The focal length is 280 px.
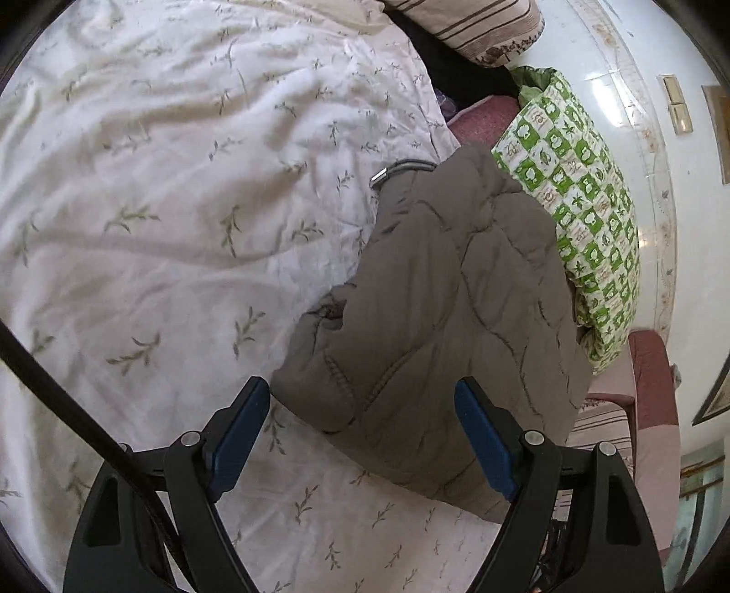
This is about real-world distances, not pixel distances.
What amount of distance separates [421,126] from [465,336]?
0.330 m

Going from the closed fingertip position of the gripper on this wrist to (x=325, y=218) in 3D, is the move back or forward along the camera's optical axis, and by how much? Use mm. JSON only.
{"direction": "forward", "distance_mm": 53}

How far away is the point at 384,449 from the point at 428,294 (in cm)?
7.7

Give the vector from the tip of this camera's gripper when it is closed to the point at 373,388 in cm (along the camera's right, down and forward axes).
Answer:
(0.5, -0.1, -1.8)

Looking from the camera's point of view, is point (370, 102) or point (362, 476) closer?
point (362, 476)

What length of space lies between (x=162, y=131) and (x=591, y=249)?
562 millimetres

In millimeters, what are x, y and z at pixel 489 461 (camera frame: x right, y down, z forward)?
(40, 50, 73)

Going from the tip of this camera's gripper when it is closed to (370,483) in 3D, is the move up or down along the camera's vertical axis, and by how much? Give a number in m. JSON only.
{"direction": "down", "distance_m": 0.090}

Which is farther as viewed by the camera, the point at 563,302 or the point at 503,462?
the point at 563,302

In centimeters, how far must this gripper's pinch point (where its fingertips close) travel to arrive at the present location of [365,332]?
3.0

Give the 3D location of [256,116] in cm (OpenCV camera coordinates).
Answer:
(-7.2, -12.8, 14.8)

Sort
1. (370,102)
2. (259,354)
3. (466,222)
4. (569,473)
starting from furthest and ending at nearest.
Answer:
1. (370,102)
2. (466,222)
3. (259,354)
4. (569,473)

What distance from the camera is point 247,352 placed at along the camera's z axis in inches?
4.95

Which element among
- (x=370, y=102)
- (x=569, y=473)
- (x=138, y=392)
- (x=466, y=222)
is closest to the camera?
(x=569, y=473)

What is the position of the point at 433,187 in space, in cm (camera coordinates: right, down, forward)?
(4.3, -7.1, 15.6)

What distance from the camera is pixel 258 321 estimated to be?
133 mm

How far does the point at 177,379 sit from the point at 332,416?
2.71 inches

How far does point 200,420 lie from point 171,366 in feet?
0.088

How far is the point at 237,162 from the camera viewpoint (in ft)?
0.433

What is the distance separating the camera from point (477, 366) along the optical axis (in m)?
0.149

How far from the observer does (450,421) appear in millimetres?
130

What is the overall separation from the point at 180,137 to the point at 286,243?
0.298 feet

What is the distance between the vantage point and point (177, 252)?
0.341ft

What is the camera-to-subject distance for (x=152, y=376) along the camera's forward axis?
88mm

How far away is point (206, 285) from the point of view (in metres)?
0.114

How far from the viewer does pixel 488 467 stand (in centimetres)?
7.3

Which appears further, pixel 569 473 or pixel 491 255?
pixel 491 255
